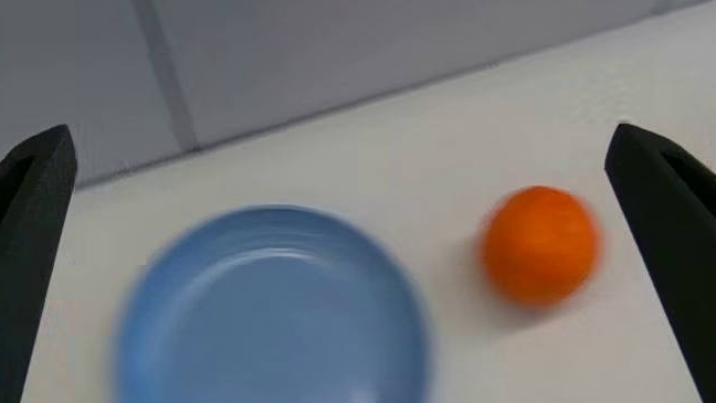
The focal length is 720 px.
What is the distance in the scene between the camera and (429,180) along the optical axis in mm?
539

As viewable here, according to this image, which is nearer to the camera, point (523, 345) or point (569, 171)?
point (523, 345)

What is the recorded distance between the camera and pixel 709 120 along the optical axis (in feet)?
1.879

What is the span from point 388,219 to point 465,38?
0.150 meters

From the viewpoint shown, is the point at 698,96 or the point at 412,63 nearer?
the point at 412,63

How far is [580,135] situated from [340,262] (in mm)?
216

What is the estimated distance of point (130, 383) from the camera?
0.437 meters

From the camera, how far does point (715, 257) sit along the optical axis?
0.097 meters

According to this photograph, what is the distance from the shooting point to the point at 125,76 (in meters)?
0.439

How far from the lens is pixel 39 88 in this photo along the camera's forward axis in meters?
0.420

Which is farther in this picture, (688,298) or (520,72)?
(520,72)

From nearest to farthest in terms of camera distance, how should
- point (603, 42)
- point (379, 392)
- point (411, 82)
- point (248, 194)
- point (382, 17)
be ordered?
point (379, 392), point (382, 17), point (248, 194), point (411, 82), point (603, 42)

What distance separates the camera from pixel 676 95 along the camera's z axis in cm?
58.3

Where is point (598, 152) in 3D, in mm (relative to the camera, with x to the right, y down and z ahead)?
(180, -37, 555)

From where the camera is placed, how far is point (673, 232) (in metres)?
0.108

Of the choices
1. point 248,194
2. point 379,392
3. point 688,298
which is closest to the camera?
point 688,298

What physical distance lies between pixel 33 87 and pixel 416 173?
275 millimetres

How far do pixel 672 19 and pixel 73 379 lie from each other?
55.4cm

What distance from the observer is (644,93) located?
1.914 ft

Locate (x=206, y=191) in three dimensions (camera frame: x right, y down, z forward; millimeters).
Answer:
(-115, -8, 529)

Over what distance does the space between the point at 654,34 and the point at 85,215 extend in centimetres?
48.5

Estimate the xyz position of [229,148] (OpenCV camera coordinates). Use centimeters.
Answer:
(-10.1, -4.1, 54.8)

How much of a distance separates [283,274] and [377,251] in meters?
0.067
